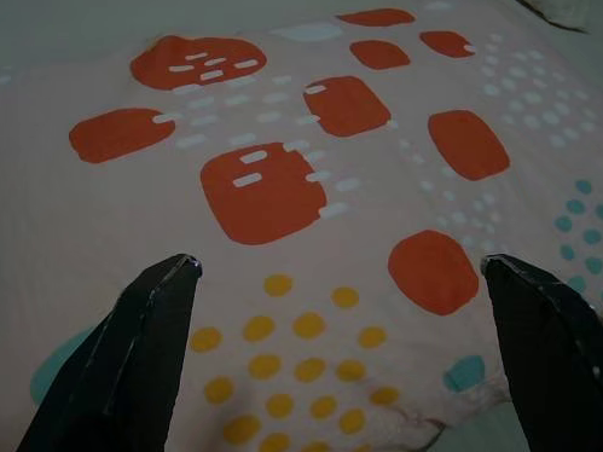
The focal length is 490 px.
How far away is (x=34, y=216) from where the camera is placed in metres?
0.270

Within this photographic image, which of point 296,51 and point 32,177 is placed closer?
point 32,177

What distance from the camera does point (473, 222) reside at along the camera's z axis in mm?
329

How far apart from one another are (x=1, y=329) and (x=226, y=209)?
0.420 feet

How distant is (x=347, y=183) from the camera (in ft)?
1.023

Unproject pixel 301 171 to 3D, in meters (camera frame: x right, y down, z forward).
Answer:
(0.000, -0.034, 0.307)

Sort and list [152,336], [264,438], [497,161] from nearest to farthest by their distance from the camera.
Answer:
1. [152,336]
2. [264,438]
3. [497,161]

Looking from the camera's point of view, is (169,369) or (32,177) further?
(32,177)

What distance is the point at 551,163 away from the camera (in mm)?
376

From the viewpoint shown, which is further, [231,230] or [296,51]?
[296,51]

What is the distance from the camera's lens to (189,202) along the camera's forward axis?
0.922 ft

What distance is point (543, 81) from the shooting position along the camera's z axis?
429 millimetres

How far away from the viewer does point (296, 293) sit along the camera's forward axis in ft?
0.891

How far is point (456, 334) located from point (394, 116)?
0.509 ft

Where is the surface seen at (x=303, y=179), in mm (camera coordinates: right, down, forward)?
(2, -28, 304)

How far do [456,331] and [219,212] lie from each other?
0.159m

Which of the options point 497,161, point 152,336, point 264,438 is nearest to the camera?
point 152,336

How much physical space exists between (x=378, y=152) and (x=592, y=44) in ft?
2.254

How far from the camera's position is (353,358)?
10.66 inches

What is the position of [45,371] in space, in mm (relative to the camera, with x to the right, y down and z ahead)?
(-123, 70, 240)

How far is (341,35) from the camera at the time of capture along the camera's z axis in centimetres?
39.9

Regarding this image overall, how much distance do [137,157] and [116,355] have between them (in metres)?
0.234

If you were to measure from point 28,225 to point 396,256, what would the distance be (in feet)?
0.683
